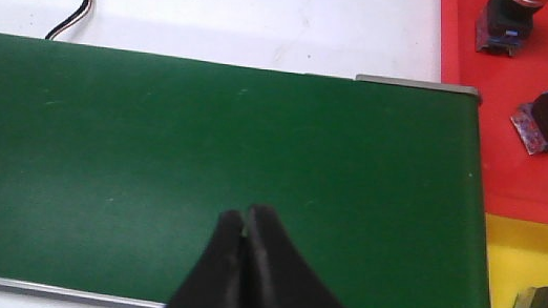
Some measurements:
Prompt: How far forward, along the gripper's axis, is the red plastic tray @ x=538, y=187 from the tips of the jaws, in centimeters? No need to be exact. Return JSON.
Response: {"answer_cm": 23}

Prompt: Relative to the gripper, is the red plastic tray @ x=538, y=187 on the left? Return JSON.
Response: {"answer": false}

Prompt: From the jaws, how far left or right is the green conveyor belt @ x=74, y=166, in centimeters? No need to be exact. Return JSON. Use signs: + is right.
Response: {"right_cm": -10}

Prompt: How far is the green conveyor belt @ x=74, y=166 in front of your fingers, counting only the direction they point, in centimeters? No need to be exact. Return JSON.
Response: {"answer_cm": 17}

